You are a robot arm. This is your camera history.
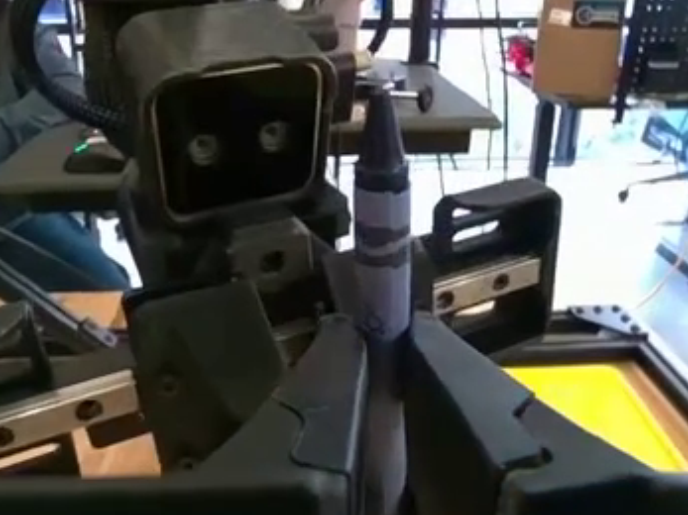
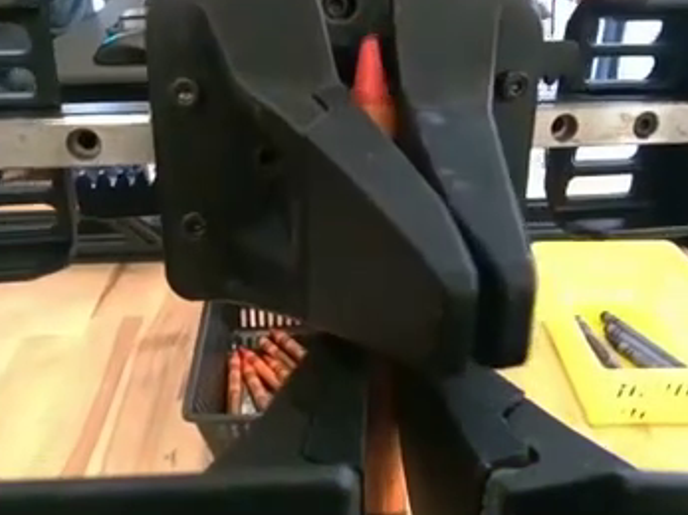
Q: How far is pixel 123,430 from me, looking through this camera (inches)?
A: 16.4 inches
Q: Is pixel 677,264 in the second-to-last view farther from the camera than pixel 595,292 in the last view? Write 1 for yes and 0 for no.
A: 1
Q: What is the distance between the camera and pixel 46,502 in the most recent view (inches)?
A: 1.4 inches
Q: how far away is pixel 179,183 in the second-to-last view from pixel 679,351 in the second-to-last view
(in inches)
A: 94.8 inches
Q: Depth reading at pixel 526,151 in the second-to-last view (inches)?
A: 116.8 inches
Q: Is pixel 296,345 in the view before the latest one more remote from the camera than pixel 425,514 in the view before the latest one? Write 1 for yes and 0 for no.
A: 1
